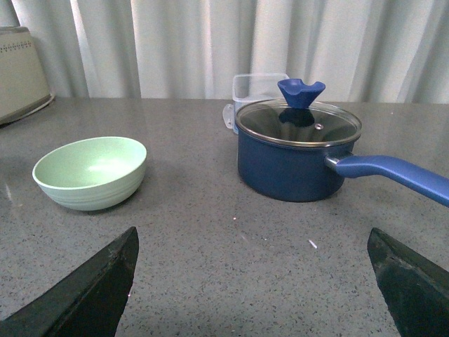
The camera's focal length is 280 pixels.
**Question:** From which side should air be blown at the green bowl at <88, 175> to move it toward the photo's middle, right or left?
A) right B) left
**Answer:** B) left

**Question:** Scanning the photo from its left edge to its right, does the centre come before or after the pot at <297, 158>?
A) before B) after
**Answer:** A) before

